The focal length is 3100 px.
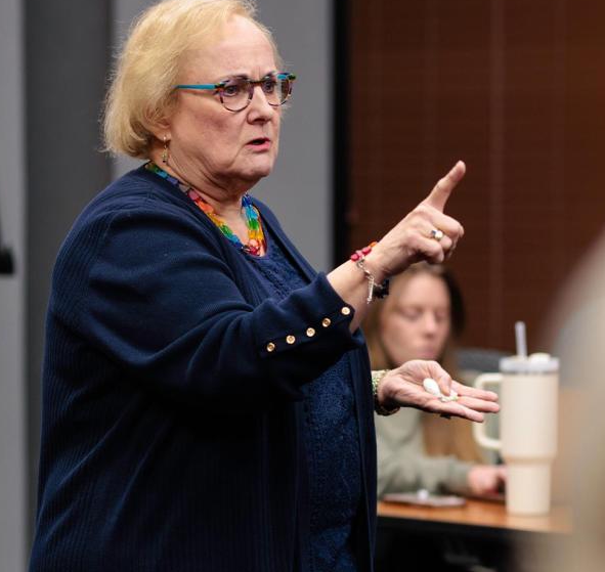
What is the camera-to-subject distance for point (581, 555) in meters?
0.86

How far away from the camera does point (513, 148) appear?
9124mm

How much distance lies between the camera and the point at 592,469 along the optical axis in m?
0.86

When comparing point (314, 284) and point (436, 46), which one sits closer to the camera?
point (314, 284)

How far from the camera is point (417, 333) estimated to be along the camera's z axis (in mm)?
6630

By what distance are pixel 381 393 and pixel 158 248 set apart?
1.70 feet

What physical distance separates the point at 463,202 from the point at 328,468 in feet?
18.0

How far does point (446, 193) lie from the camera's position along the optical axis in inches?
136

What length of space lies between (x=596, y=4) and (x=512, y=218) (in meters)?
0.67

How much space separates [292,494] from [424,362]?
1.12 feet

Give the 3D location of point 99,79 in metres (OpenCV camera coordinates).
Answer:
(-0.55, -0.56, 8.46)

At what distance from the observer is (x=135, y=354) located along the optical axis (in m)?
3.39

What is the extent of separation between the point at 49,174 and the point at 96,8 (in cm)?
48

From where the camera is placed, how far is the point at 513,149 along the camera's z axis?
912 cm

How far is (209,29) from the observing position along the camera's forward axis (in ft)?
12.3

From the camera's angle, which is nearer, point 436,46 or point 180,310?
point 180,310

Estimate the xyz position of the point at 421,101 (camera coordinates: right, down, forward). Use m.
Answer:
(0.35, -0.55, 9.24)

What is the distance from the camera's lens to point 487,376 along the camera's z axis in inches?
235

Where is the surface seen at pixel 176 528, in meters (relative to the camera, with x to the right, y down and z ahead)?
(-0.14, 0.27, 3.50)

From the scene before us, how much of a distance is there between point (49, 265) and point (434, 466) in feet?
7.43

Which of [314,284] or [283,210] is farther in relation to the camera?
[283,210]
